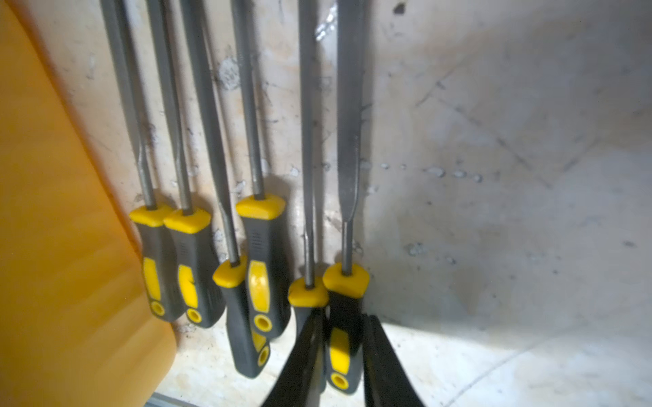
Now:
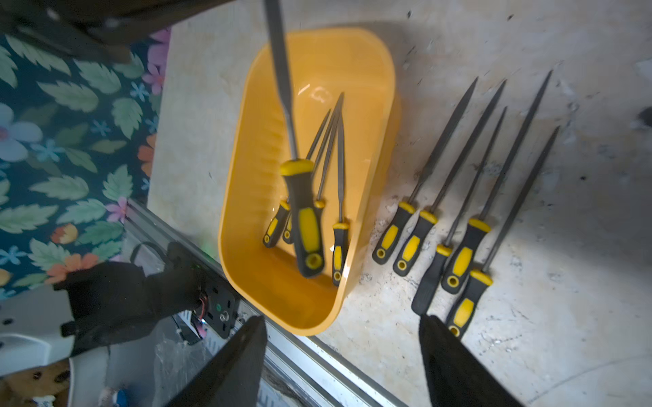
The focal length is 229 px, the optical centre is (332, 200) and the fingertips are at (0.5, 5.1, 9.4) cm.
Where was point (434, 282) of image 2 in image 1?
[243, 331]
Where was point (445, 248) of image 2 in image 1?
[229, 272]
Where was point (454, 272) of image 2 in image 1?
[258, 309]
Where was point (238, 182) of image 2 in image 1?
out of view
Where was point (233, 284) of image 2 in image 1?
out of view
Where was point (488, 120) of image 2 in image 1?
out of view
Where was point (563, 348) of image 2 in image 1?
[458, 348]
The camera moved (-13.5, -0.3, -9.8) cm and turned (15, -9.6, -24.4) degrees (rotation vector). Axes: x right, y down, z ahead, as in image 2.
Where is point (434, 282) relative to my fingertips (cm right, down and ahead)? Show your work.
Match in image 1: (243, 331)
Lens distortion: small
Corrected for the turn = (243, 331) rotated by (-15, 9.6, 24.4) degrees = (210, 360)
Parallax in x = 210 - 434 = -224 px
Pixels from centre = 210 - 332 = -122 px
Depth = (focal length · move right - pixels from centre · move ahead) / parallax = (229 · (-13.5) - (-122) · (-9.8)) / (-224) = (-3091.5 - 1195.6) / (-224) = -4287.1 / (-224) = 19.1 cm
Right of the camera ≈ 8.5 cm
Down from the camera ≈ 6.4 cm
From the fingertips = (right, down, depth) - fingertips = (8.5, 6.4, 19.1) - (0.5, 5.1, 9.4) = (8.0, 1.3, 9.7) cm
Between the fingers? no
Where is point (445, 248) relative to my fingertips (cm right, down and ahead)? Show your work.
Match in image 1: (229, 272)
Lens distortion: small
Corrected for the turn = (229, 272) rotated by (-15, 9.6, 24.4) degrees = (231, 290)
Parallax in x = 231 - 445 = -214 px
Pixels from centre = 231 - 332 = -101 px
Depth = (focal length · move right - pixels from centre · move ahead) / parallax = (229 · (-13.5) - (-101) · (-9.8)) / (-214) = (-3091.5 - 989.8) / (-214) = -4081.3 / (-214) = 19.1 cm
Right of the camera ≈ 9.5 cm
Down from the camera ≈ 3.7 cm
From the fingertips = (right, down, depth) - fingertips = (9.5, 3.7, 19.1) - (0.5, 5.1, 9.4) = (9.0, -1.4, 9.7) cm
Between the fingers? no
